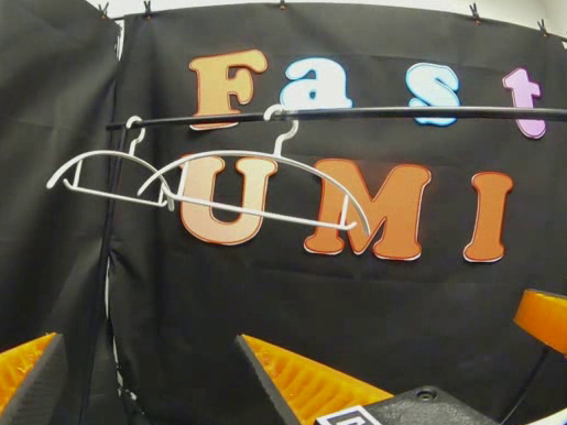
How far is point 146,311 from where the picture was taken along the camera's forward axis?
30.05 inches

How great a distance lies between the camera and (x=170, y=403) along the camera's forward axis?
2.508 feet

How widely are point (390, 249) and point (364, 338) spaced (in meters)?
0.222

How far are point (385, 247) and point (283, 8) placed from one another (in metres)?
0.645

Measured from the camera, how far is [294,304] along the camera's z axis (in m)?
0.729

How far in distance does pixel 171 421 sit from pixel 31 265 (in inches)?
24.50

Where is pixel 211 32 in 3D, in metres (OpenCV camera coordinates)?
(-0.140, -0.481, 0.723)

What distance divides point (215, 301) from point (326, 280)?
0.242 m

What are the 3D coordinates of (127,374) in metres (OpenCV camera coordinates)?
(-0.360, 0.500, 0.772)

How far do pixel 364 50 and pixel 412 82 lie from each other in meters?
0.133

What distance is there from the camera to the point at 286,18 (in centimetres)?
71.7

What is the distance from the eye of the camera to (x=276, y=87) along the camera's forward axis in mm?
716

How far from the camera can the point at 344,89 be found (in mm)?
709

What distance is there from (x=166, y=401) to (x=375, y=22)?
3.821ft

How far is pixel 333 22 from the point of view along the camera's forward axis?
71.3cm

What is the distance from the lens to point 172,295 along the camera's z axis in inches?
29.54

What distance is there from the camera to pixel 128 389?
0.781 meters

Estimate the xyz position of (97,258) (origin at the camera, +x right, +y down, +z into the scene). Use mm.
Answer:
(-392, 122, 679)
